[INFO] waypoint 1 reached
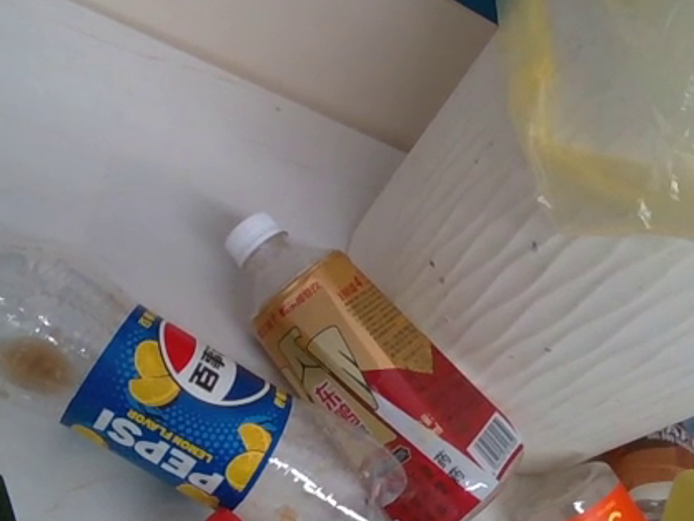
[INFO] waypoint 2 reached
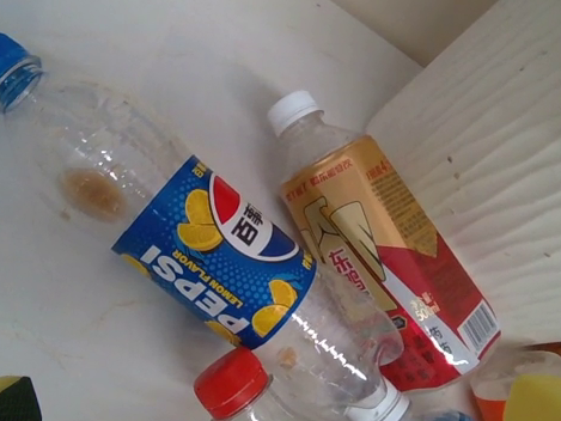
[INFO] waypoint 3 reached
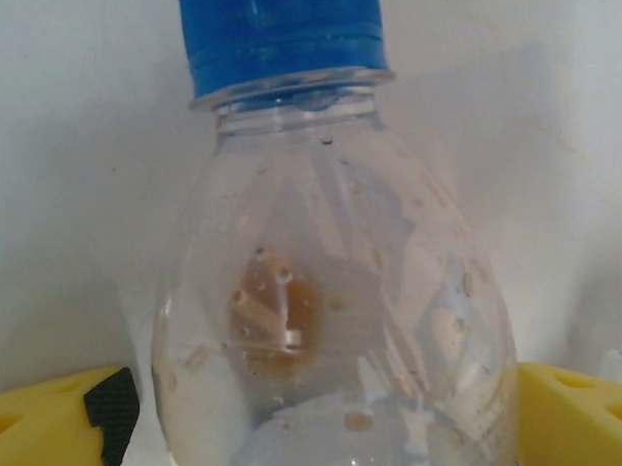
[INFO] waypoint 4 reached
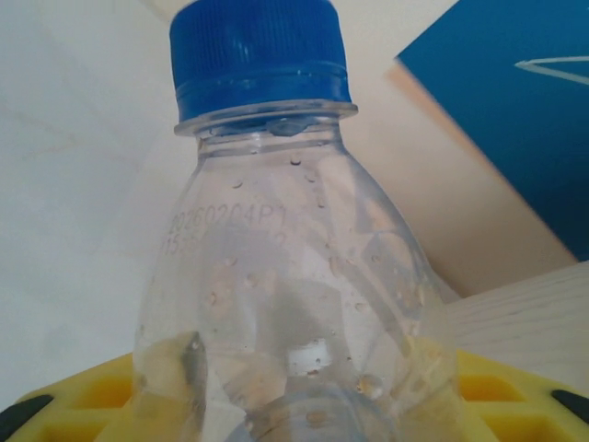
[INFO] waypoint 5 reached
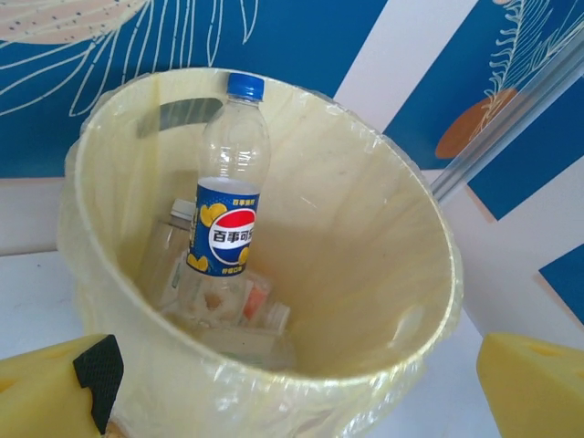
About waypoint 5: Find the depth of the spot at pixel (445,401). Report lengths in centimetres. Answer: 54.0 centimetres.
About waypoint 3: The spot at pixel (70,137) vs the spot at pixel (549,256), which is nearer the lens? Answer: The spot at pixel (70,137).
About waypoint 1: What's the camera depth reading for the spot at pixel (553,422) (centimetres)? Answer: 34.3 centimetres.
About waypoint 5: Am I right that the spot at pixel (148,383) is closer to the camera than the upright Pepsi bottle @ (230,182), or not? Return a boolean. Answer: True
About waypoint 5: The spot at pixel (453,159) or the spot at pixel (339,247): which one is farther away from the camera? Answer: The spot at pixel (453,159).
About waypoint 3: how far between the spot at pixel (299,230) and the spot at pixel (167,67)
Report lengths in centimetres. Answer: 4.4 centimetres.
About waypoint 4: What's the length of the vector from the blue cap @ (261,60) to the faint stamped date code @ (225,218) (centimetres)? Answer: 3.4 centimetres.
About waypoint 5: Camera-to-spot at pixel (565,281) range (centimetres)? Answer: 59.9 centimetres.
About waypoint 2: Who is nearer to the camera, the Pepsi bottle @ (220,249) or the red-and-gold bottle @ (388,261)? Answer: The Pepsi bottle.
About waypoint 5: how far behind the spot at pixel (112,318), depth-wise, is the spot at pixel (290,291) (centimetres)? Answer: 28.2 centimetres.
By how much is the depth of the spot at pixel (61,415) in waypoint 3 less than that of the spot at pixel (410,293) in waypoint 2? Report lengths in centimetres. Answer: 17.5 centimetres.
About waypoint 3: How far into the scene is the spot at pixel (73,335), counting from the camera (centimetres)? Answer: 8.5 centimetres.
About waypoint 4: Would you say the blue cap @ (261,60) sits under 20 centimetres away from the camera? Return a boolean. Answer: True
